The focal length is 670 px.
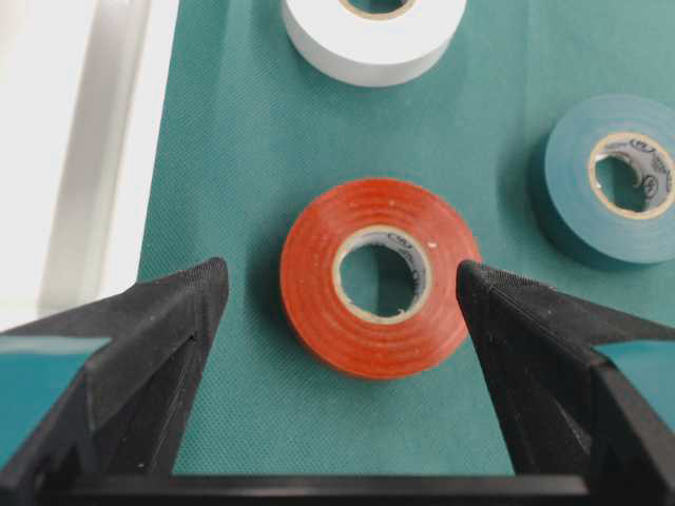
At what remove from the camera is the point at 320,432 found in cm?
23.9

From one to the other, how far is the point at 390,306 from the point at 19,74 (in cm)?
17.0

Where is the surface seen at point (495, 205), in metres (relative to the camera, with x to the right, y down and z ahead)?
(0.068, -0.017, 0.270)

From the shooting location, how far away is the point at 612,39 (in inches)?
11.68

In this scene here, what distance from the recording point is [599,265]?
0.851ft

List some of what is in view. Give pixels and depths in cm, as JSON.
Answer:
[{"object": "red roll", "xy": [378, 276], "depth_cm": 25.7}]

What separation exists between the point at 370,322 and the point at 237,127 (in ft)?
0.31

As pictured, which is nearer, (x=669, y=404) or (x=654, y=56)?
(x=669, y=404)

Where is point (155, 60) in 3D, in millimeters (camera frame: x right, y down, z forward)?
(-57, -62, 221)

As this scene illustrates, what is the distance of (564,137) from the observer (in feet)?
0.85

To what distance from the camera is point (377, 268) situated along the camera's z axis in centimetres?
25.8

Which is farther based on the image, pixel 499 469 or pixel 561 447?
pixel 499 469

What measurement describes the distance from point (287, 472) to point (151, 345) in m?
0.13

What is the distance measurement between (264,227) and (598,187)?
5.07 inches

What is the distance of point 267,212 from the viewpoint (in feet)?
0.85

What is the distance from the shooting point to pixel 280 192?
261 mm

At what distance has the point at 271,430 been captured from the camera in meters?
0.24

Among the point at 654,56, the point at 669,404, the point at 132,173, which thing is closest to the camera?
the point at 669,404
